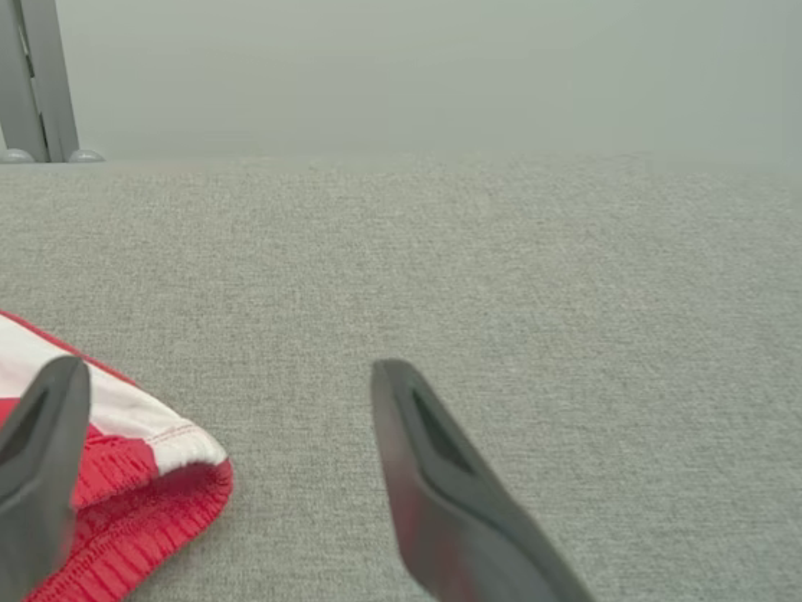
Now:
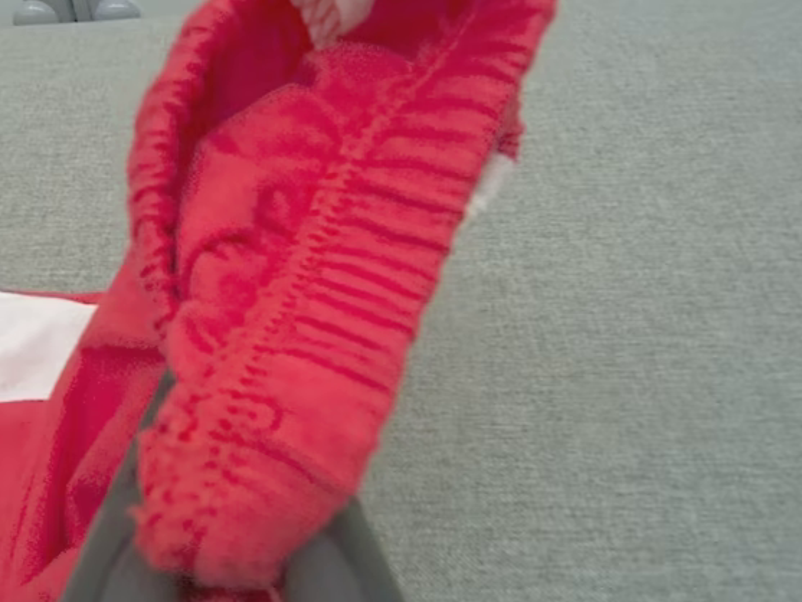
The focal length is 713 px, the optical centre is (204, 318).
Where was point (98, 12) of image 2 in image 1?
[71, 158]
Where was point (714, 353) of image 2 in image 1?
[508, 382]
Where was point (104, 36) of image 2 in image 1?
[78, 172]
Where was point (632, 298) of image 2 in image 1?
[454, 348]
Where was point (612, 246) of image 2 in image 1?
[443, 315]
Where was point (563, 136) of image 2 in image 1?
[416, 244]
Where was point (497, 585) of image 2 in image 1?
[345, 523]
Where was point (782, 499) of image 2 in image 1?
[547, 470]
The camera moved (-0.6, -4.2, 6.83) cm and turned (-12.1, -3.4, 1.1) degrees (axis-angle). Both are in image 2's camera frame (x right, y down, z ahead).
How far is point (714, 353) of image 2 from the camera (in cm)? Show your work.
Same point in image 1: (508, 382)
Lens distortion: small
Without the rotation = (508, 382) rotated by (12.1, 3.4, -1.1) degrees = (561, 224)
Shift in x = 561 - 714 = -153 px
Pixels from centre = 561 - 204 = 357 px
Depth = (focal length * move right - pixels from centre * move ahead) / shift = (713 * (-0.6) - 357 * 6.83) / (-153) = (-427.8 - 2438.31) / (-153) = -2866.11 / (-153) = 18.7 cm
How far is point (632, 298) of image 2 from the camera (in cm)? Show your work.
Same point in image 1: (454, 348)
Lens distortion: small
Without the rotation = (454, 348) rotated by (12.1, 3.4, -1.1) degrees = (506, 190)
Shift in x = 506 - 632 = -126 px
Pixels from centre = 506 - 204 = 302 px
Depth = (focal length * move right - pixels from centre * move ahead) / shift = (713 * (-0.6) - 302 * 6.83) / (-126) = (-427.8 - 2062.66) / (-126) = -2490.46 / (-126) = 19.8 cm
